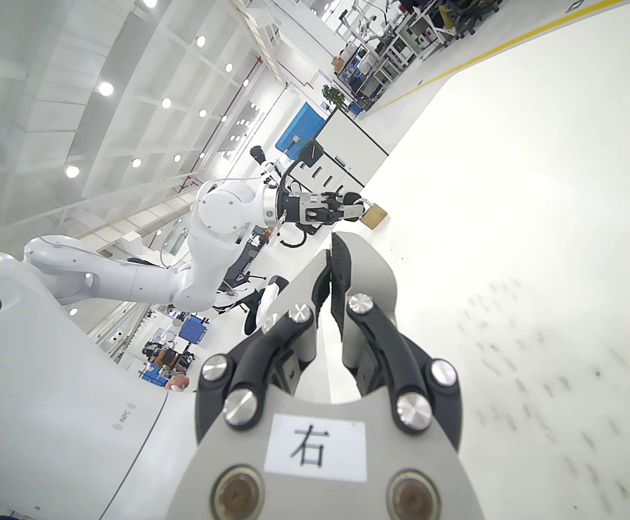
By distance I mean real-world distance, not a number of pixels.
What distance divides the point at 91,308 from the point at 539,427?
20.677 feet

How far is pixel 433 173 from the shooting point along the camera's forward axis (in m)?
0.384

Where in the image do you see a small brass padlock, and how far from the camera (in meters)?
(374, 214), 0.450 meters

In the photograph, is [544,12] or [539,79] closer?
[539,79]

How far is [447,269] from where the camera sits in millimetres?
247

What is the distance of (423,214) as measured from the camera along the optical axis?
341 mm

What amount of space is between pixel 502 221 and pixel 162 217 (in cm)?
662.3

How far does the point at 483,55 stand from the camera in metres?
2.439

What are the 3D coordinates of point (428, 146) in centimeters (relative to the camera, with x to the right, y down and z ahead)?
(21.1, -19.2, 45.6)

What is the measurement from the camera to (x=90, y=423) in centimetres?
26.6

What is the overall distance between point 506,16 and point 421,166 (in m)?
3.805

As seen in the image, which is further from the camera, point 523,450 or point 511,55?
point 511,55

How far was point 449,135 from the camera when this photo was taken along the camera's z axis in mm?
407

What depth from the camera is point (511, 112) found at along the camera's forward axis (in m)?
0.299

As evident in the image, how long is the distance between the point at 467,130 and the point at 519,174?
0.578 ft

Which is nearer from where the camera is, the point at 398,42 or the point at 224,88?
the point at 398,42

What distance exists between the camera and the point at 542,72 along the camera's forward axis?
0.286 meters

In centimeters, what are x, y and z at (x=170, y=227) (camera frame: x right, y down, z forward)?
(-372.2, -44.8, 572.2)
